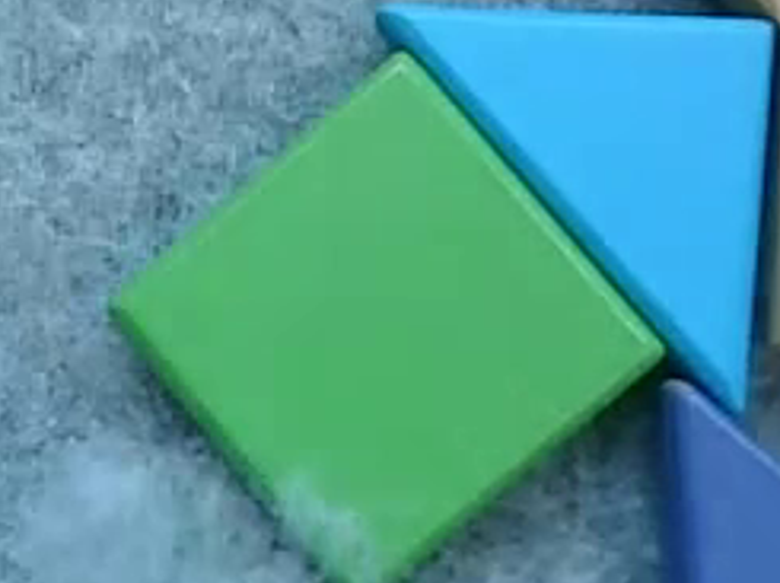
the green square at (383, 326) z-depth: 12.1 cm.
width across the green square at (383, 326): 3.4 cm.
